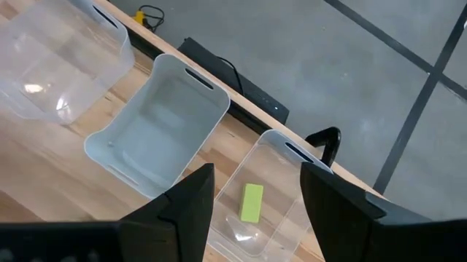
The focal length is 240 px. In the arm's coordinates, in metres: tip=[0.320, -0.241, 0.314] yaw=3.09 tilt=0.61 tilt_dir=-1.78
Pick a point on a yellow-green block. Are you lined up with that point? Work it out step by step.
Yellow-green block: pixel (250, 208)
Where the gripper would land, going straight down: (224, 185)
Error right in the image ≈ 0.040 m
Error up in the image ≈ -0.037 m
Image right, in the arm's axes = (cos(yaw), sin(yaw)) = (cos(3.09), sin(3.09)) = (-0.999, 0.052)
Image up, in the arm's axes = (-sin(yaw), cos(yaw)) = (-0.052, -0.999)
Move = error right · image right + error up · image up = 0.040 · (-0.999, 0.052) + (-0.037) · (-0.052, -0.999) = (-0.038, 0.039) m
Target = tip + move = (0.320, -0.241) + (-0.038, 0.039) = (0.282, -0.202) m
Distance to move = √((-0.038)² + 0.039²) = 0.054 m
Lined up (within 0.02 m)? 0.054 ≥ 0.02, so no
